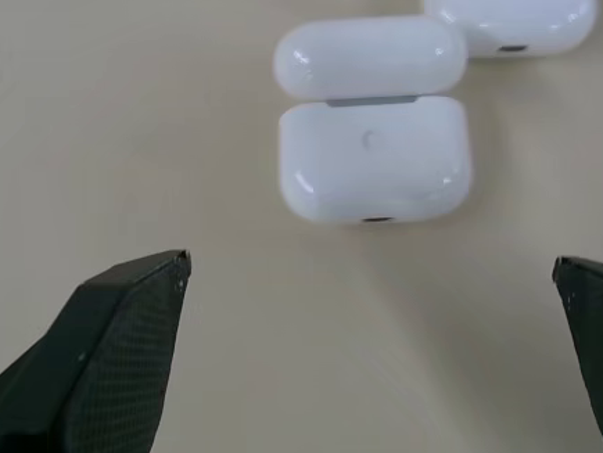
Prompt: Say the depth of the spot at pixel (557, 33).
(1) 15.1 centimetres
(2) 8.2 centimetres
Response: 1

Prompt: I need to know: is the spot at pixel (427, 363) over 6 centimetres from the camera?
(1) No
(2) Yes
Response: 2

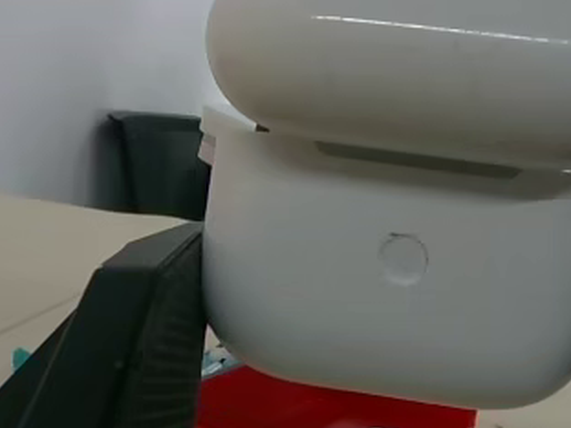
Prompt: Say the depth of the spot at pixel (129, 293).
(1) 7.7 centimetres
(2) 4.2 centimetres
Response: 1

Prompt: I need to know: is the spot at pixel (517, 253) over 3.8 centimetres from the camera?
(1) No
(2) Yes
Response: 2

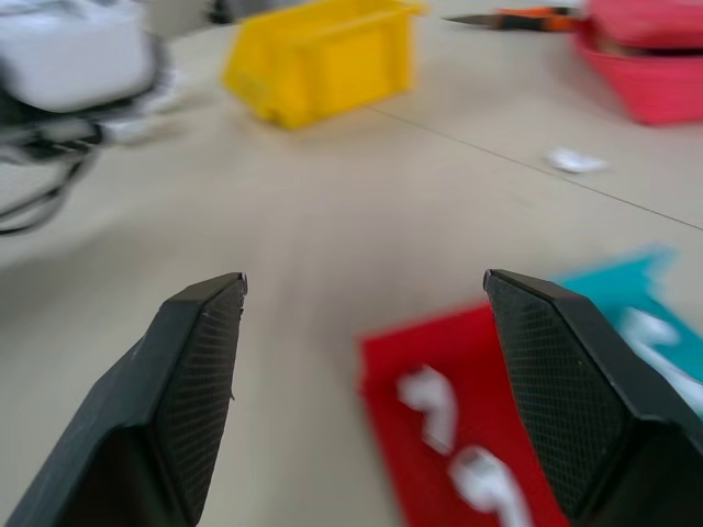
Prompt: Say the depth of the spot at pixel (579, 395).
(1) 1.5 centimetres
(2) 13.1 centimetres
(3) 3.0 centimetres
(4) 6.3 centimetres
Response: 4

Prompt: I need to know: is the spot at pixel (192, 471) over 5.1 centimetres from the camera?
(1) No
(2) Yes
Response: 2

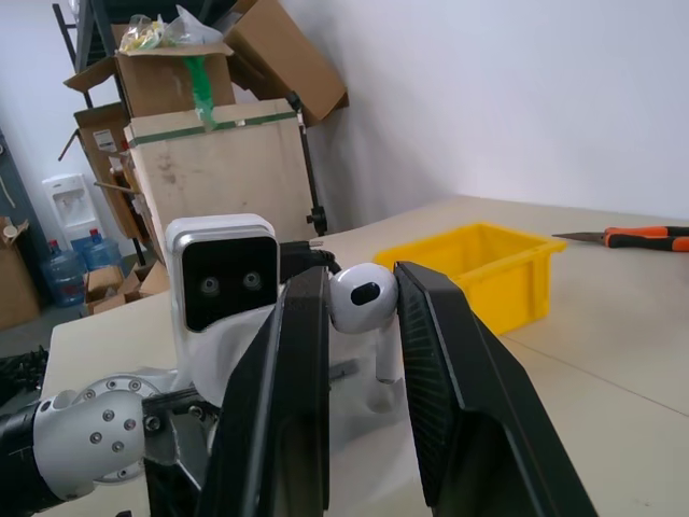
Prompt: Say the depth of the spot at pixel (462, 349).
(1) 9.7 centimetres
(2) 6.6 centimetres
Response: 2

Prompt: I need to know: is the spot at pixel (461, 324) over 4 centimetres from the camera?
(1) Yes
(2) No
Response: 1

